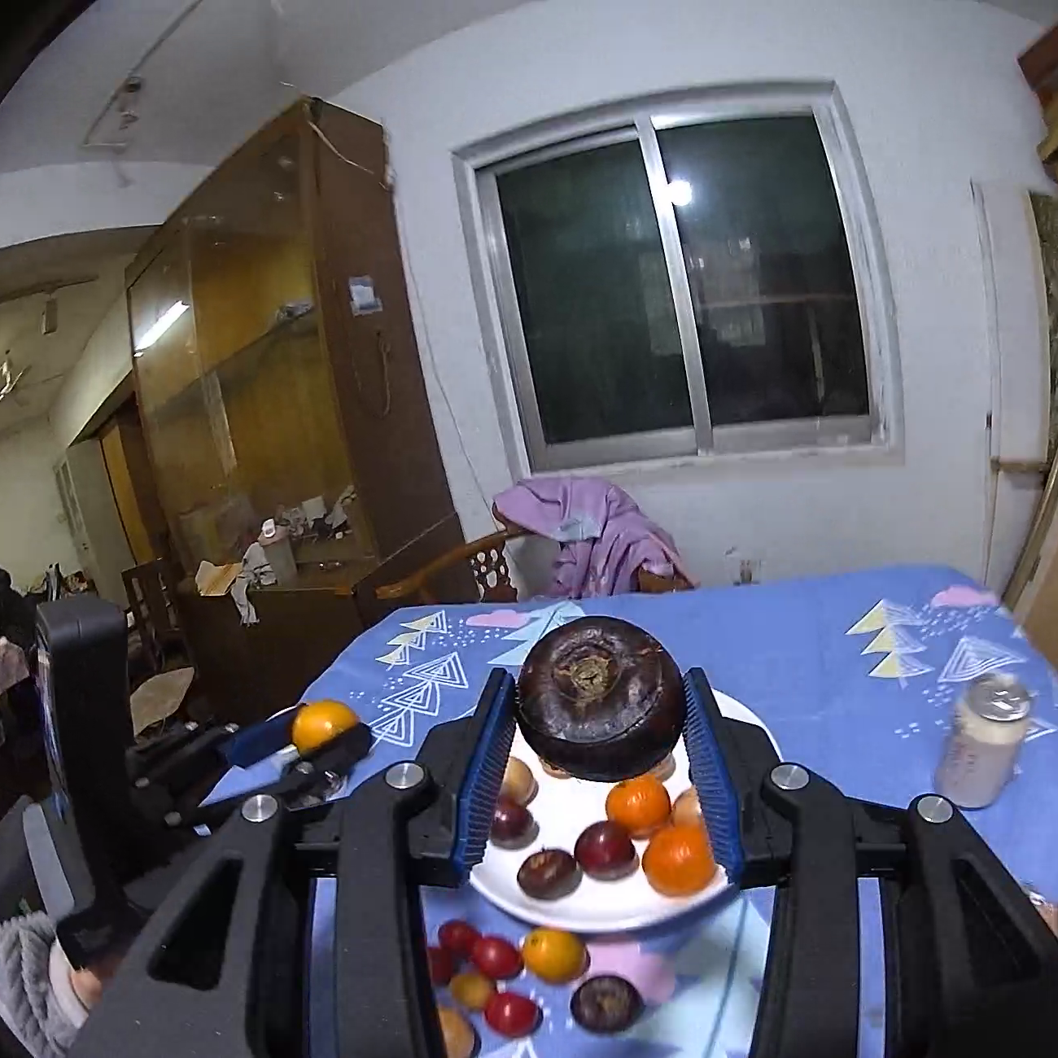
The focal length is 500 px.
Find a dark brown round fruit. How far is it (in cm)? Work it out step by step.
Pixel: (598, 706)
Opposite edges: (526, 661), (678, 737)
Size in the image = √((678 - 526)² + (737 - 661)²) = 170 px
Physical size ≈ 4.0 cm
Depth = focal length × physical size / size in the image = 500 × 4.0 / 170 = 11.8 cm
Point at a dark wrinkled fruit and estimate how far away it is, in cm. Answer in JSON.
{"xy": [548, 876], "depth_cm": 27.2}
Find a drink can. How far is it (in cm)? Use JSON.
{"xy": [992, 710], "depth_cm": 24.4}
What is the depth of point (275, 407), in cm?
128.7
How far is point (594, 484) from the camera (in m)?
1.190
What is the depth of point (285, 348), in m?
1.171
